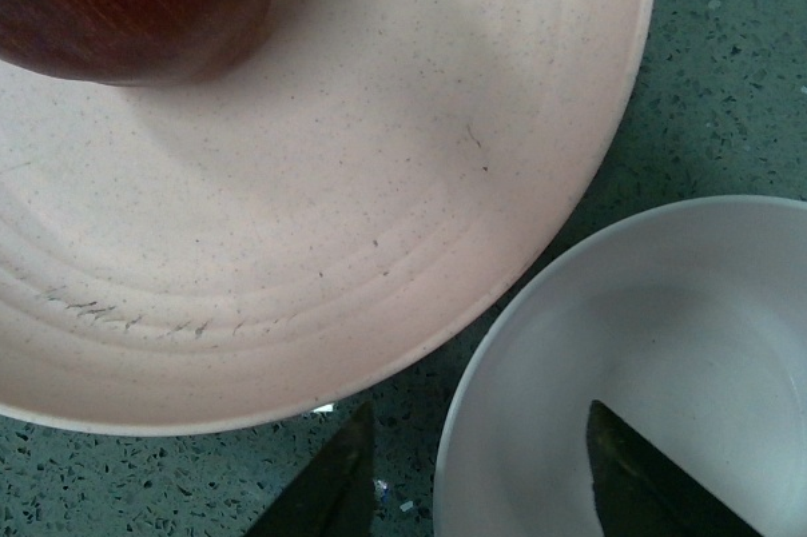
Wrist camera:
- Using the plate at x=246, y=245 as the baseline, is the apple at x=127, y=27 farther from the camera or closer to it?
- closer
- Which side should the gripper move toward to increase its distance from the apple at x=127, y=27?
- right
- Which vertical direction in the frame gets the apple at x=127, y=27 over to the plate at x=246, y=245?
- down
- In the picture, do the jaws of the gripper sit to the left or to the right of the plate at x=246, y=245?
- right
